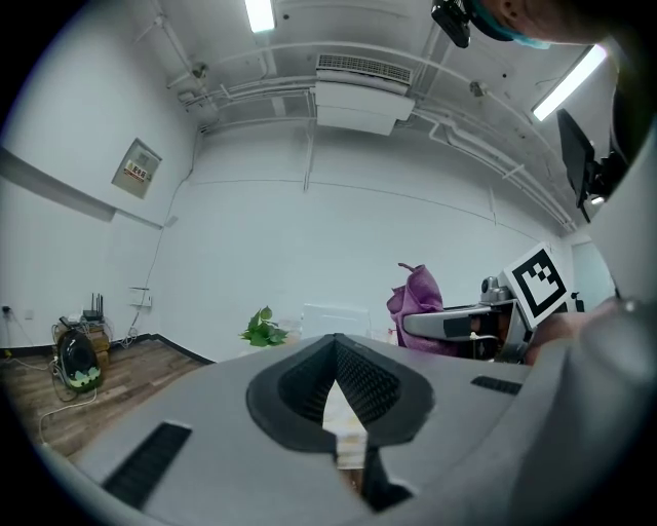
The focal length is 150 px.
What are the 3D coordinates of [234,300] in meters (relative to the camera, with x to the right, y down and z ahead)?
(-0.955, 0.401, 1.364)

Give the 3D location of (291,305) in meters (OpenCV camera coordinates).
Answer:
(-0.369, 0.421, 1.371)

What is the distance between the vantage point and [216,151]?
1602 millimetres

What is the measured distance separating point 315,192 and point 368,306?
4.112ft

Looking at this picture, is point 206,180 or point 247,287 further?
point 206,180

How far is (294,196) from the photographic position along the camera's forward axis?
1.525 meters

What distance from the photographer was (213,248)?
4.686ft

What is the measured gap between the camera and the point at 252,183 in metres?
1.541

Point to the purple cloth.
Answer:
(417, 298)

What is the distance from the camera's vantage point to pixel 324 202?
4.996 feet

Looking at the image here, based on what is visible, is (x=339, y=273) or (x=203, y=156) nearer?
(x=339, y=273)

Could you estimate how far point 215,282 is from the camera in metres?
1.382

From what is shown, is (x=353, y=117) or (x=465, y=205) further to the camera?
(x=465, y=205)

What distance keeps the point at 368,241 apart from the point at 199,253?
1817 mm

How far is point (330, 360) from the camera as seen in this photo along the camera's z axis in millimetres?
96

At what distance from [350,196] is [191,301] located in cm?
208.7

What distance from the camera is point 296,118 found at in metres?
1.529

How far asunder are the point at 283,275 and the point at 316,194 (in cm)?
88.8
